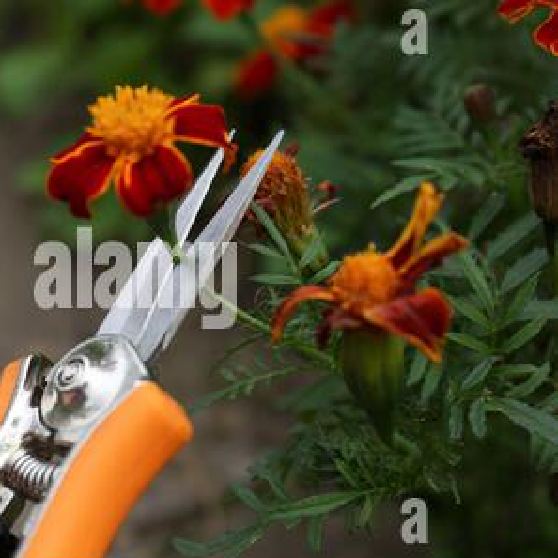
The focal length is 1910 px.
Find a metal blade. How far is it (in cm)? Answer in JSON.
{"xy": [200, 262], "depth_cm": 43.5}
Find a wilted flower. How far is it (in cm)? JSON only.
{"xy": [384, 310], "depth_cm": 39.3}
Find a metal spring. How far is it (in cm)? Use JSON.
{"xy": [29, 476], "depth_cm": 42.1}
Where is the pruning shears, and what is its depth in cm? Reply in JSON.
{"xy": [79, 418], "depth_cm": 41.7}
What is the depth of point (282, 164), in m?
0.44
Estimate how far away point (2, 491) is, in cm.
42.8
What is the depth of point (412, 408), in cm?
46.1
